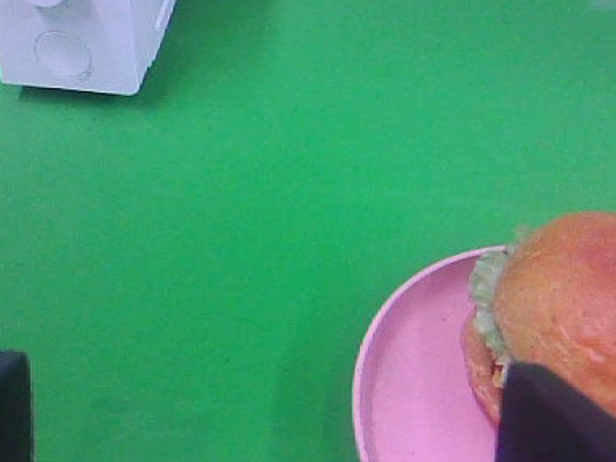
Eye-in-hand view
**How far away does the burger at (610, 320) sit from the point where this was shot?**
31.1cm

**The spot at pixel (2, 223) vs the spot at pixel (568, 346): is the first one farther from the camera?**
yes

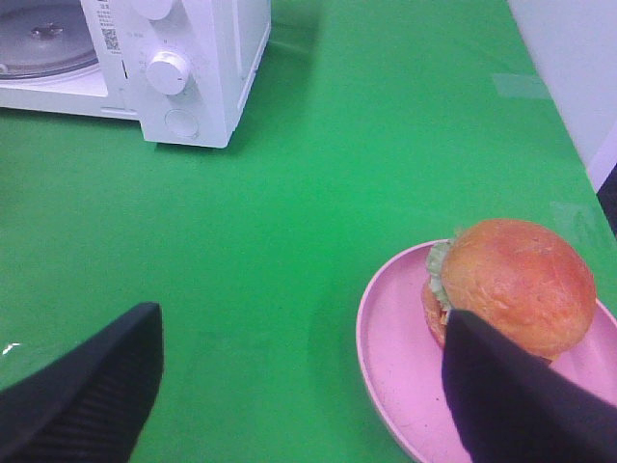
**How far away does the burger at (511, 285) sit from the point where this was shot?**
30.4cm

**The spot at pixel (416, 189) vs the spot at pixel (412, 445): is the first one farther from the camera?**
yes

